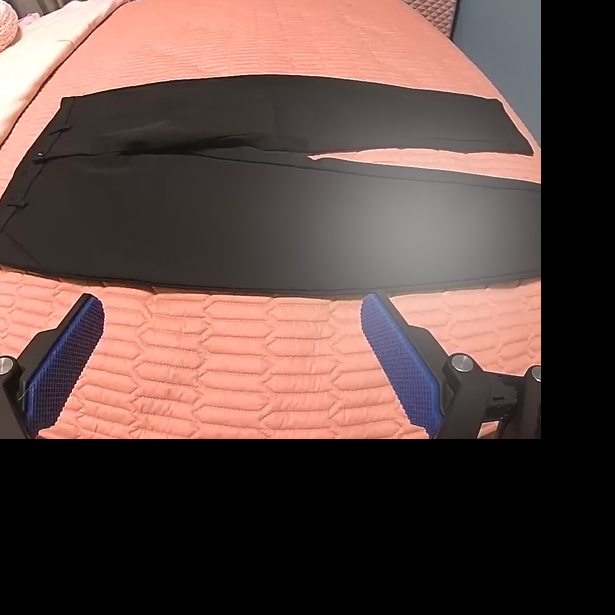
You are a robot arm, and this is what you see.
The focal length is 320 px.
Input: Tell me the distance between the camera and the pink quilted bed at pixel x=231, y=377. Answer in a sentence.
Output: The range from the camera to the pink quilted bed at pixel x=231, y=377 is 11.4 in.
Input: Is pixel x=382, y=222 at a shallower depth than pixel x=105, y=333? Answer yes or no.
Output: No
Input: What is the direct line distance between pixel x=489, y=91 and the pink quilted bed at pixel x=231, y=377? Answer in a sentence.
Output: The 3D distance between pixel x=489, y=91 and the pink quilted bed at pixel x=231, y=377 comes to 32.2 in.
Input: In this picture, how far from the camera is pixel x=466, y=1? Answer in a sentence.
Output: Relative to the camera, pixel x=466, y=1 sits at a depth of 43.8 in.
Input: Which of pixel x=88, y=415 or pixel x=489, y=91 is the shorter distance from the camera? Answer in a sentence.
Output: Looking at pixel x=88, y=415 and pixel x=489, y=91, what sits nearer the lens is pixel x=88, y=415.
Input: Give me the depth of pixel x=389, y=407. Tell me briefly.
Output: Measured from the camera, pixel x=389, y=407 is 10.6 in away.
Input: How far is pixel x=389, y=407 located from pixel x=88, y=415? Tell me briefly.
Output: The distance from pixel x=389, y=407 to pixel x=88, y=415 is 12.1 in.
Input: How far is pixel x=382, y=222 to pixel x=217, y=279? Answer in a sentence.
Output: The real-world distance between pixel x=382, y=222 and pixel x=217, y=279 is approximately 8.2 in.
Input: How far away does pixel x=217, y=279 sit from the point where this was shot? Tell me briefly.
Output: The picture puts pixel x=217, y=279 at a depth of 13.6 in.
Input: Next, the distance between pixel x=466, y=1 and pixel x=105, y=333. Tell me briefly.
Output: Going straight from pixel x=466, y=1 to pixel x=105, y=333 covers 73.3 in.
